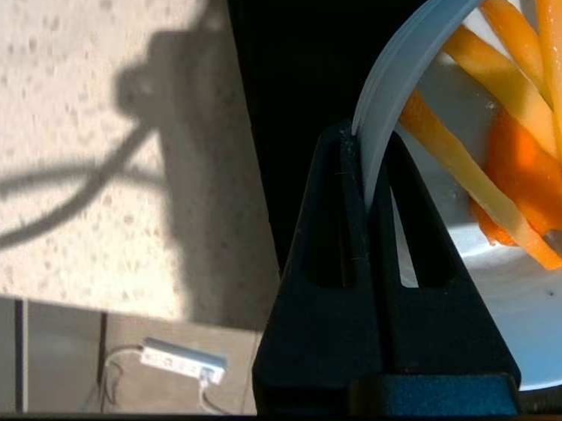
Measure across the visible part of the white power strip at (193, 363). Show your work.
Real span ≈ 20.6 cm
Opposite edges: (142, 350), (224, 372)
Span in pixels = sqrt((224 - 142)^2 + (372 - 350)^2) = 85 px
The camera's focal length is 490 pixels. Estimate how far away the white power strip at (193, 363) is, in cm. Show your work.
Depth = focal length * real span / span in pixels = 490 * 20.6 / 85 = 118.8 cm
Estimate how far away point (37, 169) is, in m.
0.191
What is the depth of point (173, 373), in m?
1.206
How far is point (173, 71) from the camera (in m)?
0.180
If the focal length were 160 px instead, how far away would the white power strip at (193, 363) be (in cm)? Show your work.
Depth = focal length * real span / span in pixels = 160 * 20.6 / 85 = 38.8 cm
